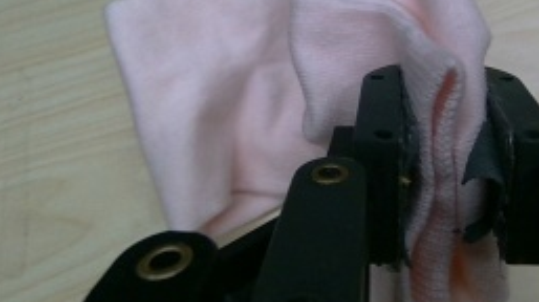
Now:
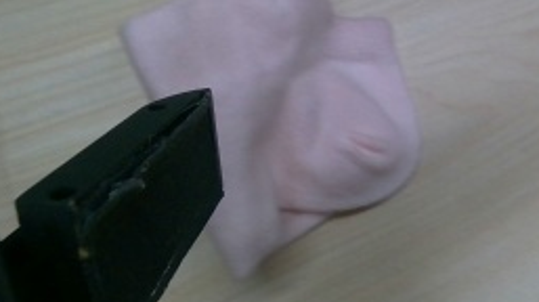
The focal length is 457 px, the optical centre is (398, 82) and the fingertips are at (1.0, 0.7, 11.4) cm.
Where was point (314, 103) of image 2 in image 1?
[278, 89]
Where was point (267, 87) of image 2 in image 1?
[230, 68]
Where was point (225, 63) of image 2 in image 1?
[191, 44]
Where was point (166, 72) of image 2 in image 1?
[134, 46]
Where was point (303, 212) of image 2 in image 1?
[259, 195]
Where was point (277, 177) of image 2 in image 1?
[234, 155]
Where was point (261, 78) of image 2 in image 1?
[225, 60]
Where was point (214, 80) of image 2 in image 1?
[179, 57]
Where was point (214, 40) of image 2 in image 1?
[185, 24]
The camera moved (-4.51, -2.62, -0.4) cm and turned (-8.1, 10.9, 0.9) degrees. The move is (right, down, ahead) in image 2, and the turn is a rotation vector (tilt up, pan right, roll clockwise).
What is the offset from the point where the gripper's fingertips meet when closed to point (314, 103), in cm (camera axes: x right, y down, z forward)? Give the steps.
Same point in image 1: (278, 89)
Lens distortion: small
With the camera's turn undone = (278, 89) rotated by (8.1, -10.9, -0.9) degrees = (177, 25)
Shift in x = 177 - 314 = -137 px
Pixels from centre = 177 - 398 = -221 px
Depth = (focal length * move right - pixels from centre * move ahead) / shift = (457 * (-4.51) - (-221) * (-0.4)) / (-137) = (-2061.07 - 88.4) / (-137) = -2149.47 / (-137) = 15.7 cm
Right of the camera = (x - centre x) * depth / focal length = (314 - 398) * 15.7 / 457 = -2.9 cm
Down from the camera = (y - centre y) * depth / focal length = (103 - 82) * 15.7 / 457 = 0.7 cm
From the fingertips = (right, down, depth) - fingertips = (-2.9, 0.7, 15.7) - (1.0, 0.7, 11.4) = (-3.9, 0.0, 4.3) cm
Is that point where the fingertips would close? no
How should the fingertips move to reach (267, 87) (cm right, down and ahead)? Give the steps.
Same point in image 1: (230, 68)
Lens distortion: small
With the camera's turn undone = (230, 68) rotated by (8.1, -10.9, -0.9) degrees = (118, 2)
Shift in x = 118 - 267 = -149 px
Pixels from centre = 118 - 398 = -280 px
Depth = (focal length * move right - pixels from centre * move ahead) / shift = (457 * (-4.51) - (-280) * (-0.4)) / (-149) = (-2061.07 - 112) / (-149) = -2173.07 / (-149) = 14.6 cm
Right of the camera = (x - centre x) * depth / focal length = (267 - 398) * 14.6 / 457 = -4.2 cm
Down from the camera = (y - centre y) * depth / focal length = (87 - 82) * 14.6 / 457 = 0.2 cm
From the fingertips = (right, down, depth) - fingertips = (-4.2, 0.2, 14.6) - (1.0, 0.7, 11.4) = (-5.2, -0.5, 3.2) cm
Is that point where the fingertips would close? no
